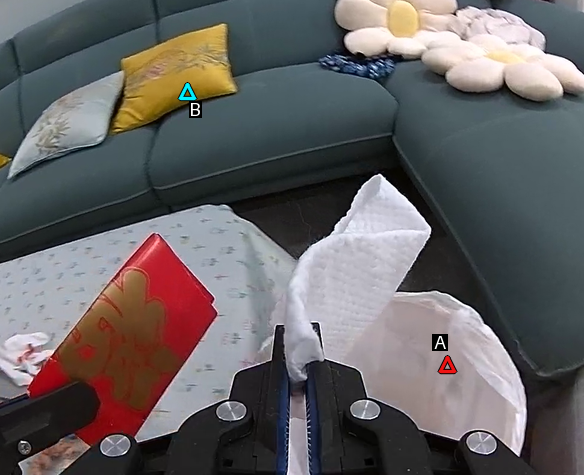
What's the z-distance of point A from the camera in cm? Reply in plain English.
Depth: 37.5 cm.
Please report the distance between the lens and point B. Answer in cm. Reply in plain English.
Looks like 105.1 cm.
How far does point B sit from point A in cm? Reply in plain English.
Approximately 102.2 cm.
